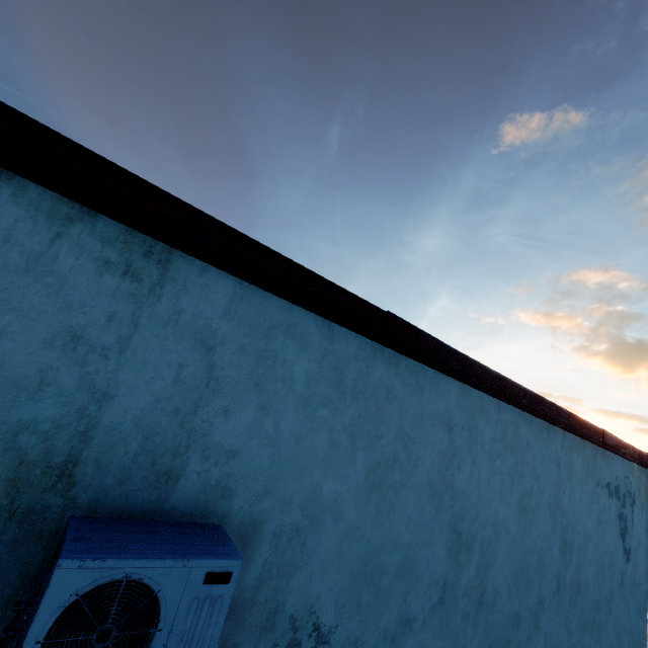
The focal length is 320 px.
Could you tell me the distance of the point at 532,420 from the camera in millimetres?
4145

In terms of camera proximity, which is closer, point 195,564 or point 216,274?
point 195,564

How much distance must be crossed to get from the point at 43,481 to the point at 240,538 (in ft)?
3.70

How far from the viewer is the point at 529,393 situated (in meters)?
3.97

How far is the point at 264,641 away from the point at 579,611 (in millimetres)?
5108

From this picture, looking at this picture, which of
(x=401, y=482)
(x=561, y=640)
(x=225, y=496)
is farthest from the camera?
(x=561, y=640)

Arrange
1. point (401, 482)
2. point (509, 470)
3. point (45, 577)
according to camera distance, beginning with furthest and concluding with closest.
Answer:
1. point (509, 470)
2. point (401, 482)
3. point (45, 577)

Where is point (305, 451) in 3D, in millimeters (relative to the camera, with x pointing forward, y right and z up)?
(2334, -135, -915)

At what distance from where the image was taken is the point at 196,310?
1980mm

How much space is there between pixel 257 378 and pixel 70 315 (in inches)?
42.2

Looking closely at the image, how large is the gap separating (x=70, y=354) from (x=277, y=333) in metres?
1.15

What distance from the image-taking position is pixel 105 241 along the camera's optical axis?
174cm

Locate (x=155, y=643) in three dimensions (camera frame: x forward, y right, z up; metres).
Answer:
(1.41, -0.73, -1.39)

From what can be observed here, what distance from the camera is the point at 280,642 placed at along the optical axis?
215 cm

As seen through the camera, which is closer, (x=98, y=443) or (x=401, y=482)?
(x=98, y=443)

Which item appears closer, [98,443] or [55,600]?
[55,600]

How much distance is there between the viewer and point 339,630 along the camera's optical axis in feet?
7.89

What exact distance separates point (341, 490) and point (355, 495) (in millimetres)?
155

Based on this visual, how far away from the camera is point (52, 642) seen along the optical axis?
4.01ft

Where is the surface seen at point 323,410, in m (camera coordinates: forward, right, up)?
(2.44, 0.00, -0.65)

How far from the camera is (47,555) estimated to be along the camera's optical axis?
1.54m

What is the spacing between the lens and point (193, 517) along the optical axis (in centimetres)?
191

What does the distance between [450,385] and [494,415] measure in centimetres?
89
